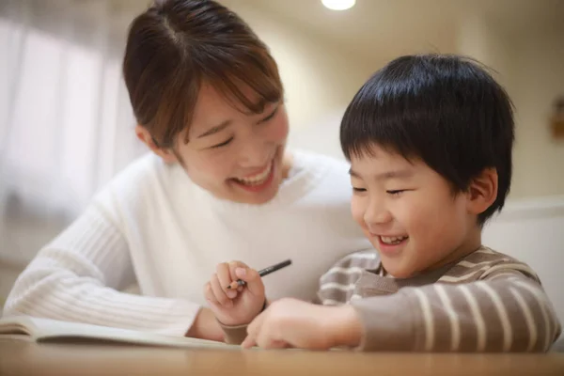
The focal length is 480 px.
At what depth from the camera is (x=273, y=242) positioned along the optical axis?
102 centimetres

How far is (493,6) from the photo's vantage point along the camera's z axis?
158 centimetres

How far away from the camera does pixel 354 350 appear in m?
0.47

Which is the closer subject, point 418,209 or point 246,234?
point 418,209

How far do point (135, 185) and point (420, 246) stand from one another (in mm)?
675

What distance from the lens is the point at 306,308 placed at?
1.69 feet

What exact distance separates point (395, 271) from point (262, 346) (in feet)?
0.85

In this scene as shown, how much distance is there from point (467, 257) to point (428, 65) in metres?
0.29

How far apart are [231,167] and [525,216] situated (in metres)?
0.96

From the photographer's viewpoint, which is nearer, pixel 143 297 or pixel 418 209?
pixel 418 209

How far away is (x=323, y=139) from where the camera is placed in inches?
60.4

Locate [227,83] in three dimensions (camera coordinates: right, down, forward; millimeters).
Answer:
(-95, -181, 837)

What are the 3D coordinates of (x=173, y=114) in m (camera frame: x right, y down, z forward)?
(-0.19, -0.13, 0.86)

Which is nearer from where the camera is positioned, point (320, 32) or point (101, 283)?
point (101, 283)

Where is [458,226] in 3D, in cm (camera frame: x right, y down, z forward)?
(25, 5, 69)

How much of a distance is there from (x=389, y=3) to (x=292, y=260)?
0.81 m

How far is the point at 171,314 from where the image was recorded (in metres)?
0.89

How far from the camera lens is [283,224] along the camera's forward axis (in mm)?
1023

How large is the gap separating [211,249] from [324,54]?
717 millimetres

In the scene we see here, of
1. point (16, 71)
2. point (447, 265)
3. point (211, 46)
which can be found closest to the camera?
point (447, 265)

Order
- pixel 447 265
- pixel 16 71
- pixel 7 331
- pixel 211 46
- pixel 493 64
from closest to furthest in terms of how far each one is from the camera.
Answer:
pixel 7 331, pixel 447 265, pixel 211 46, pixel 16 71, pixel 493 64

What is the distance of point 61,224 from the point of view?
53.7 inches

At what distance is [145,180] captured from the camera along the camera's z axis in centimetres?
110
